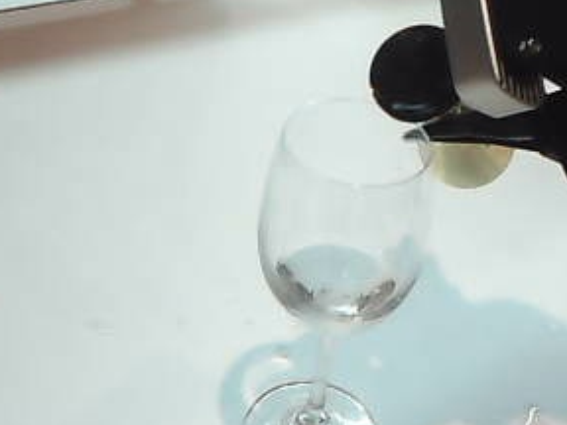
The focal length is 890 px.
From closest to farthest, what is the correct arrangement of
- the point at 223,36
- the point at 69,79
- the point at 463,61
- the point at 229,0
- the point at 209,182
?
the point at 463,61
the point at 209,182
the point at 69,79
the point at 223,36
the point at 229,0

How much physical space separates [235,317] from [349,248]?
21.7cm

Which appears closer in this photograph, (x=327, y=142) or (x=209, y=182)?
(x=327, y=142)

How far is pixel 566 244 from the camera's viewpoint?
651mm

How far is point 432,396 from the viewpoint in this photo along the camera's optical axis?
53.3cm

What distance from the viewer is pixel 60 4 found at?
33.83 inches

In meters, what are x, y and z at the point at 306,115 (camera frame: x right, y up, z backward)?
(0.010, 0.042, -0.385)

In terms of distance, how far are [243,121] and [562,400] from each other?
1.116 ft

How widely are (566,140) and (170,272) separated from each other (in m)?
0.308

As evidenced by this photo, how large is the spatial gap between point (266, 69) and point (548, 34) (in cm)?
51.6

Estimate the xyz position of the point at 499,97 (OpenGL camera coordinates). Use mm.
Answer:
(75, 40, -305)

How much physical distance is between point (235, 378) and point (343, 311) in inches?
6.43

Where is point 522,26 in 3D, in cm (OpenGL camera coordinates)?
(8.2, 6.4, -29.9)

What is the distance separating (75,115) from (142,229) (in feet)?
0.486

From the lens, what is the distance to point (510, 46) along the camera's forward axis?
0.972 ft

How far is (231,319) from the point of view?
0.566 meters

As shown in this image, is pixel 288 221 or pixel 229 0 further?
pixel 229 0

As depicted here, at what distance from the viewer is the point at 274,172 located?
1.227ft

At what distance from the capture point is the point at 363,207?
13.97 inches

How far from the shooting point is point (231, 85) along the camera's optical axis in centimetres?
77.6

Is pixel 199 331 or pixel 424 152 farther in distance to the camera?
pixel 199 331

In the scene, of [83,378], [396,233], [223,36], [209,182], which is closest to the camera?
[396,233]

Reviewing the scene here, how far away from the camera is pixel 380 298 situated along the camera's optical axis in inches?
15.18
